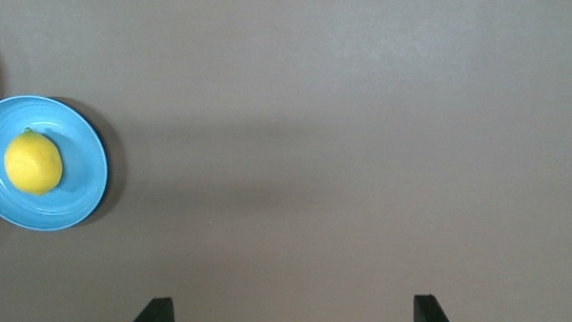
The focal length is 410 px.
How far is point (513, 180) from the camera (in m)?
0.603
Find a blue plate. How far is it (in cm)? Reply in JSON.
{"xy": [63, 206], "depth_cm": 59.4}
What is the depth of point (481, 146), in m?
0.593
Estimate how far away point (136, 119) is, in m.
0.586
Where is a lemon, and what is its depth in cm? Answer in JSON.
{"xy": [33, 162], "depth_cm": 53.3}
